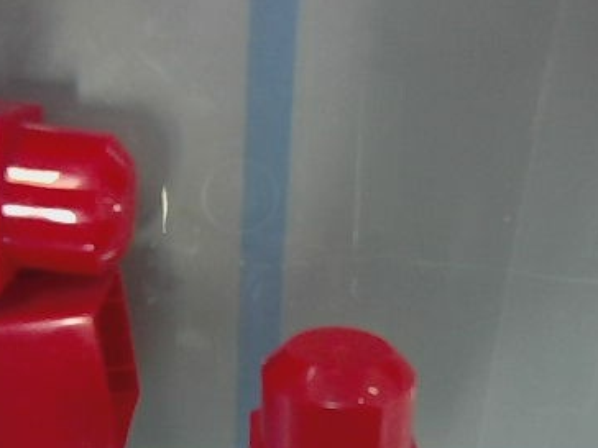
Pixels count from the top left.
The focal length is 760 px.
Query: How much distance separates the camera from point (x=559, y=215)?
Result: Looks like 194 mm.
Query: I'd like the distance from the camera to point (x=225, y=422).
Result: 197 mm from the camera.
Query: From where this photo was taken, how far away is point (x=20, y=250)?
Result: Approximately 148 mm.
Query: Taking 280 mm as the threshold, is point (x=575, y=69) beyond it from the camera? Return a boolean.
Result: False
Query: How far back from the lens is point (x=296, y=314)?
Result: Approximately 192 mm.
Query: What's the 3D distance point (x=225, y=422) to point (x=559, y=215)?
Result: That's roughly 101 mm.
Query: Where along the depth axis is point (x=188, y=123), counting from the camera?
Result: It's roughly 178 mm from the lens.
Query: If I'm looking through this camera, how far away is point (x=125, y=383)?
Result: 165 mm from the camera.
